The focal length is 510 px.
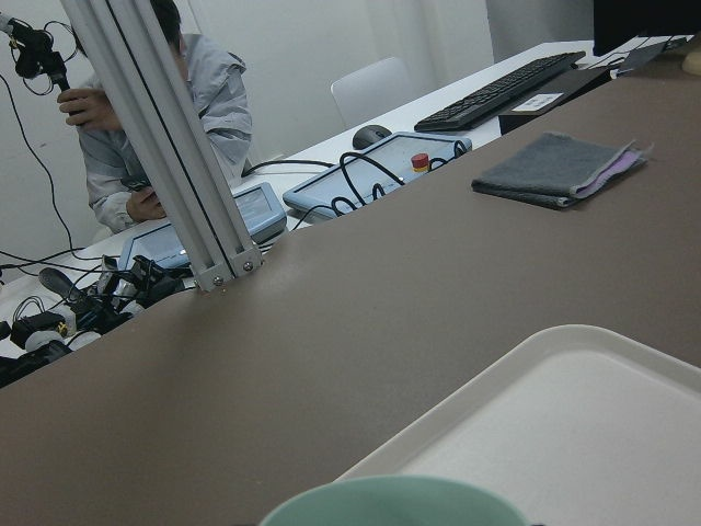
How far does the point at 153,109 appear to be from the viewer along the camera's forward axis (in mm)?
438

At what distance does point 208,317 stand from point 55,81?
0.90 metres

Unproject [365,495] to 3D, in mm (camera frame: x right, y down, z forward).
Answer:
(7, 107, 237)

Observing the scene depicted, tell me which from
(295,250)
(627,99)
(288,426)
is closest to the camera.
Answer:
(288,426)

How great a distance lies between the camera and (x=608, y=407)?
267 mm

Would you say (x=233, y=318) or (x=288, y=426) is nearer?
(x=288, y=426)

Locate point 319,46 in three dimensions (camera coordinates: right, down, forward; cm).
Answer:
(-15.8, -108.8, 252.6)

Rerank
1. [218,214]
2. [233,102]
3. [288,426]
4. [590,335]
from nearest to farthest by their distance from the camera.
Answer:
[590,335] < [288,426] < [218,214] < [233,102]

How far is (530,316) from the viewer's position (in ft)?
1.15

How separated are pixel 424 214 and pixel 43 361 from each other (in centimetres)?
45.1

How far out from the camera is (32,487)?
1.127 feet

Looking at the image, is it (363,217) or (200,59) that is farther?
(200,59)

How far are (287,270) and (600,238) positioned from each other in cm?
28.3

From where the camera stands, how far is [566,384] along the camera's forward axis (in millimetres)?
287

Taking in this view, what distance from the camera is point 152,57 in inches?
16.85

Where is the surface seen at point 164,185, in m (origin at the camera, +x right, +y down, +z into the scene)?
(-0.170, -0.073, 0.465)

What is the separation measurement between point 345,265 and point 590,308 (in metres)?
0.22

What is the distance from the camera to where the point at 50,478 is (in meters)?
0.35

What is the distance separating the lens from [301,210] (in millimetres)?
933

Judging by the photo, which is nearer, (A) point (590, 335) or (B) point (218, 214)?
(A) point (590, 335)

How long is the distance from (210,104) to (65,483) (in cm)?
108.1

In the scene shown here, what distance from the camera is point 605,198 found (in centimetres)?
45.4

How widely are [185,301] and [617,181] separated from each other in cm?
43.2
